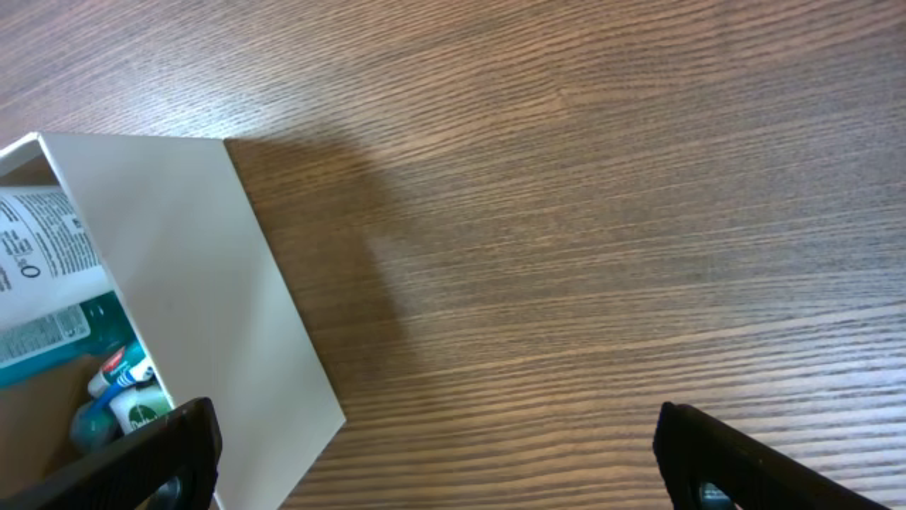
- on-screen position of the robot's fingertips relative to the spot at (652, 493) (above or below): Above
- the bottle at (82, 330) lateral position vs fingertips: Left: 21 centimetres
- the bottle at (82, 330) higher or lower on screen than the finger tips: Higher
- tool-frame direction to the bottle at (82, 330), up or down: Down
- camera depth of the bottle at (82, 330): 26 centimetres
